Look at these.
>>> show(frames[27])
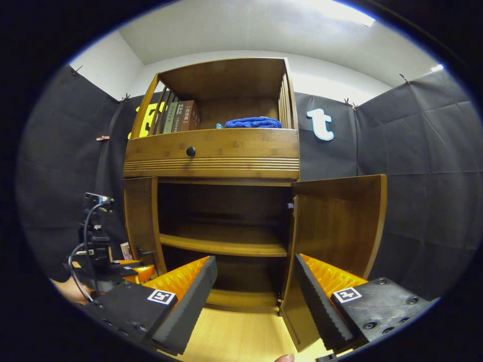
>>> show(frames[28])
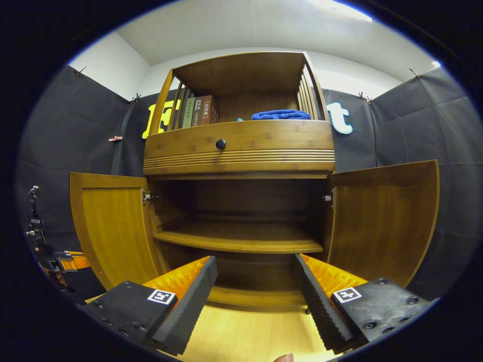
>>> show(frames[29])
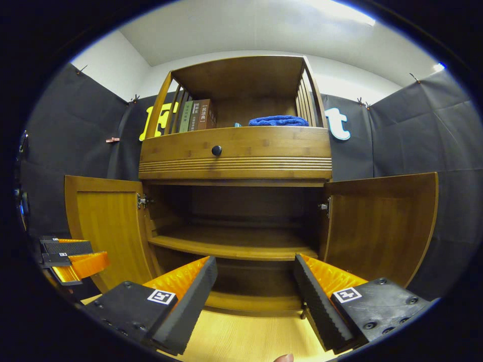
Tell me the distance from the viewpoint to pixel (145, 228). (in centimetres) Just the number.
46.2

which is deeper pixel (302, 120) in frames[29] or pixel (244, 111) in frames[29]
pixel (244, 111) in frames[29]

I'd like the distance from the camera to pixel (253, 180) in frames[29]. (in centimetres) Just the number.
39.7

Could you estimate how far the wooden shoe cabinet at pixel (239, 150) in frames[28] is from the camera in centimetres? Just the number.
40.4

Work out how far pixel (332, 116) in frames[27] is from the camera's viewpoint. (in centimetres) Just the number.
96.4

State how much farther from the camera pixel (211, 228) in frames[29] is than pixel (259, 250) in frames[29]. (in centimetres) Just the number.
25.9

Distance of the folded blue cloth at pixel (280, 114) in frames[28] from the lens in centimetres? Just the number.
46.9

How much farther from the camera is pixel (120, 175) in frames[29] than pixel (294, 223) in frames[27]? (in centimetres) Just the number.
51.2

